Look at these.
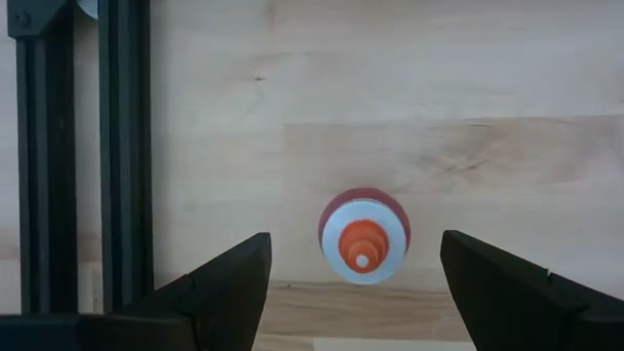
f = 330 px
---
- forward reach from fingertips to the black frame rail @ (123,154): 4.0 inches
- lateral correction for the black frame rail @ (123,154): Left by 5.4 inches
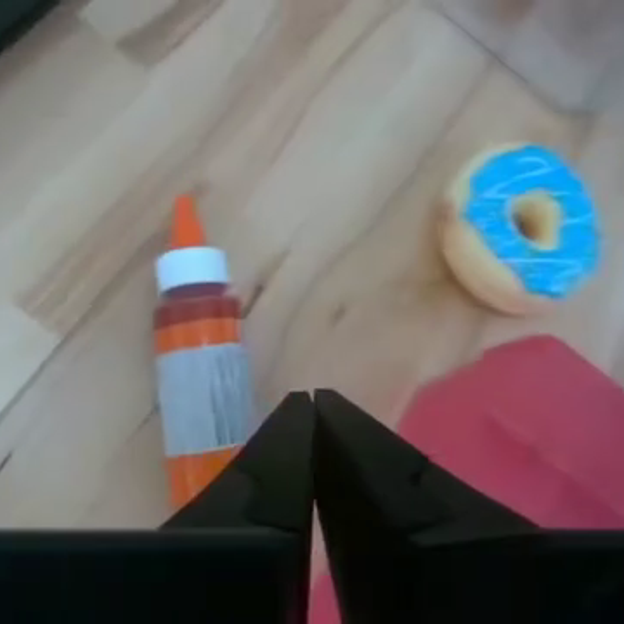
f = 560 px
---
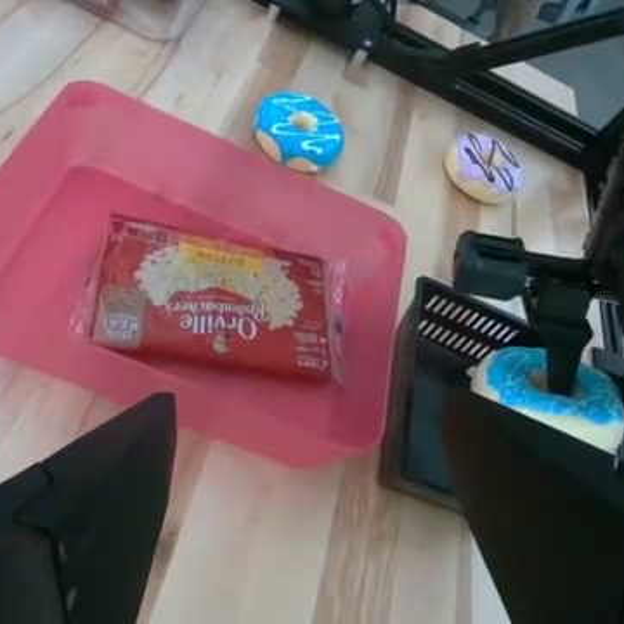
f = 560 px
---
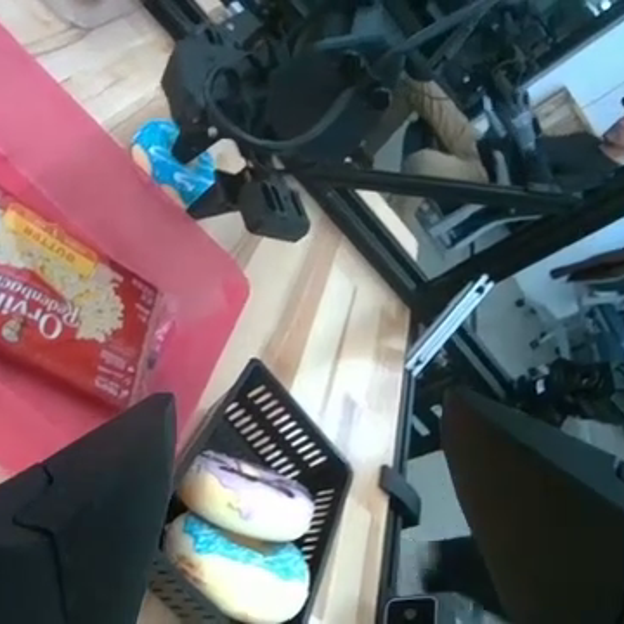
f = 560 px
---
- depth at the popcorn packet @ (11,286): 12.4 inches
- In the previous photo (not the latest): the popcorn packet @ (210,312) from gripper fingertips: 10.5 inches
